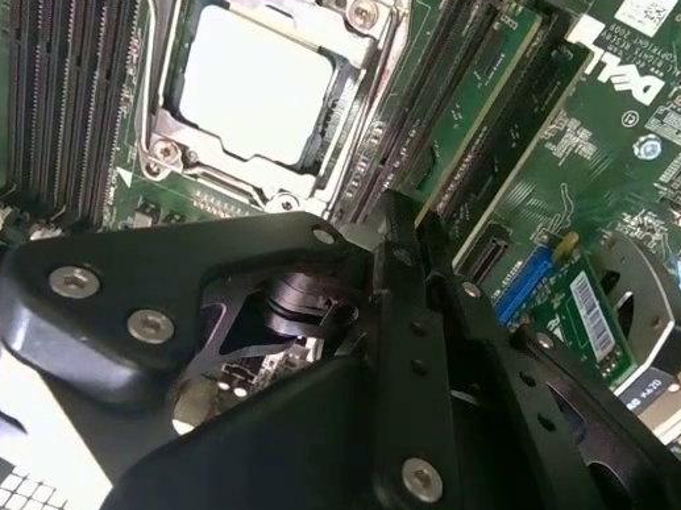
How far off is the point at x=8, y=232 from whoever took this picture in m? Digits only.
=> 0.204
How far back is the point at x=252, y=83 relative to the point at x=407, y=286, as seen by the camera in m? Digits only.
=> 0.043
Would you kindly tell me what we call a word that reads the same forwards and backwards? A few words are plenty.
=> A palindrome
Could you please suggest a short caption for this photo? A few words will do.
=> Robot gripper working over a computer's circuit board
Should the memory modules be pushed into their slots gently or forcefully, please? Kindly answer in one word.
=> Gently
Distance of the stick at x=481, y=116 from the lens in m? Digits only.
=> 0.148
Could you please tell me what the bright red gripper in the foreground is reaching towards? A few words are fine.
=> The gripper is black, not red; it's by the memory slots.
